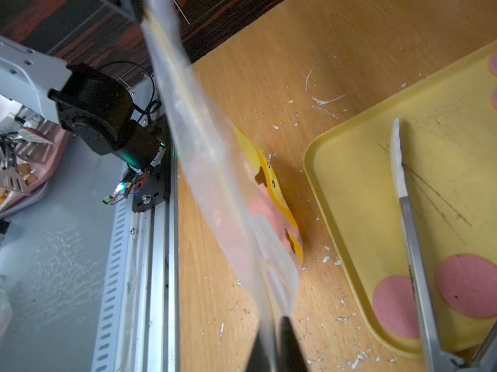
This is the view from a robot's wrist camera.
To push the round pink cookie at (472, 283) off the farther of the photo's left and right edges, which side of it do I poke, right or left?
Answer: right
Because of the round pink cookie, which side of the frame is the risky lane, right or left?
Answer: right
